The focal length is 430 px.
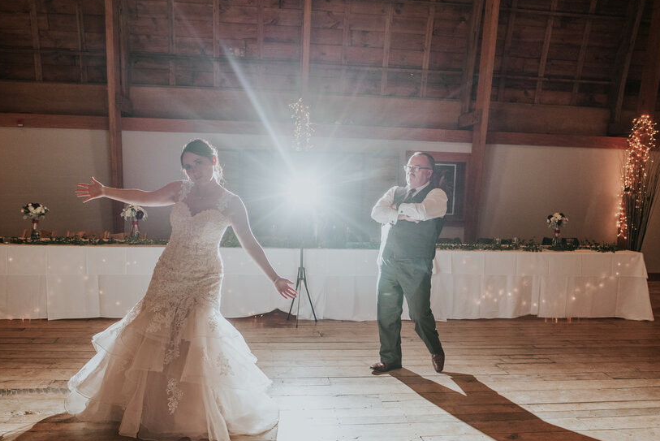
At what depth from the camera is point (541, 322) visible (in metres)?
5.00

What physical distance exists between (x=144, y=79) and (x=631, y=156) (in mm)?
8142

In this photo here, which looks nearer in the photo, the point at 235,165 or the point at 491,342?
the point at 491,342

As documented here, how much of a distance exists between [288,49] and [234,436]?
6.14m

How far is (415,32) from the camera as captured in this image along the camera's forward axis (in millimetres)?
7163

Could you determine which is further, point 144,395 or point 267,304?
point 267,304

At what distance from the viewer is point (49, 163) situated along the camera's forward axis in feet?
22.0

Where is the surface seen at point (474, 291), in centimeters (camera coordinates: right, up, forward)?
(166, -81, 494)

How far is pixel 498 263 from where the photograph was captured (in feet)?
16.1

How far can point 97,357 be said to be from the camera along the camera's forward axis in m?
2.54

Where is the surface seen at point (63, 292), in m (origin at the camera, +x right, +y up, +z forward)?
(-2.76, -0.75, 4.50)

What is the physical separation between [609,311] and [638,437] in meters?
2.99

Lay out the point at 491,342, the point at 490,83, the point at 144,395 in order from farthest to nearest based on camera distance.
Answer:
the point at 490,83
the point at 491,342
the point at 144,395

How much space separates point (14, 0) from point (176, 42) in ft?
7.56

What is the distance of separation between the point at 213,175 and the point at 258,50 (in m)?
5.12

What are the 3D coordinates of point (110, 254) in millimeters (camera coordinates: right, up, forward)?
(-2284, -357, 4515)

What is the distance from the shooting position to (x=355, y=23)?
7019 mm

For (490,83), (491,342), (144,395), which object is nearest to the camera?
(144,395)

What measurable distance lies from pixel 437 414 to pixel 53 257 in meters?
4.01

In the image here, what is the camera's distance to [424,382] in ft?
10.7

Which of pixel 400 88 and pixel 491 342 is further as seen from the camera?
pixel 400 88

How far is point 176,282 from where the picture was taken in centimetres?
244

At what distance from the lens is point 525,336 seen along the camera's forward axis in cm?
445
